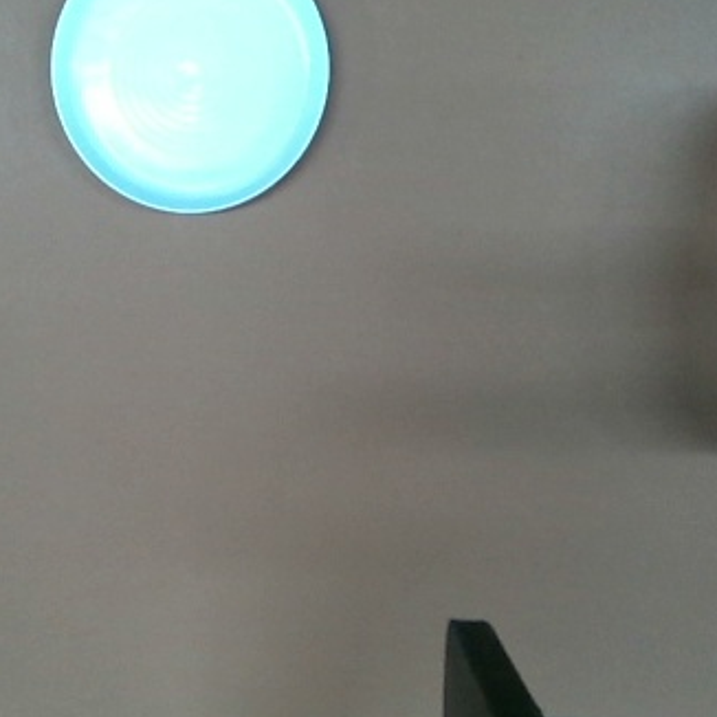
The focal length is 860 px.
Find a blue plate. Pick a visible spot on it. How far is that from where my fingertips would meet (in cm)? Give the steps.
Where the fingertips would meet: pixel (193, 668), depth ~ 16.4 cm
Blue plate: pixel (188, 71), depth ~ 57.3 cm
Ahead = object depth - fingertip depth = 57.3 - 16.4 = 40.9 cm
Right of the fingertips ~ -2.9 cm
Down from the fingertips ~ -24.7 cm
Distance = sqrt(ahead**2 + right**2 + down**2) = sqrt(40.9**2 + (-2.9)**2 + (-24.7)**2) = 47.9 cm
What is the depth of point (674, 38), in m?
0.561
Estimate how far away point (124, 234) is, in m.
0.604
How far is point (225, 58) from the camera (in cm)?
57.0
